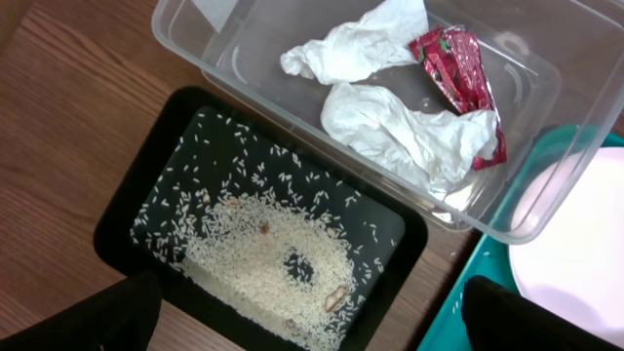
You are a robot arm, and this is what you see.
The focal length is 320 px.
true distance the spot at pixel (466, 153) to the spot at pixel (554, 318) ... 228 millimetres
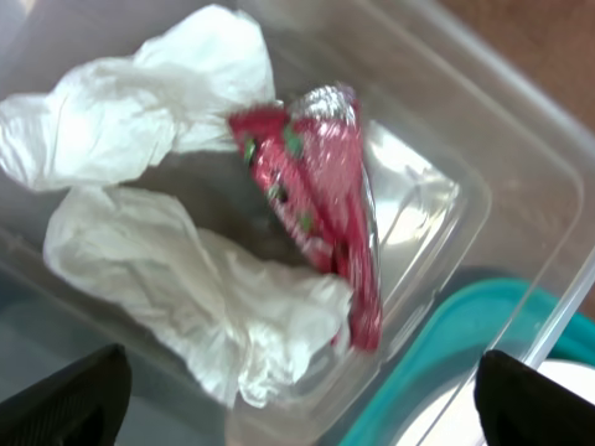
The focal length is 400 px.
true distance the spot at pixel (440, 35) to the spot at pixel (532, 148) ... 86 millimetres
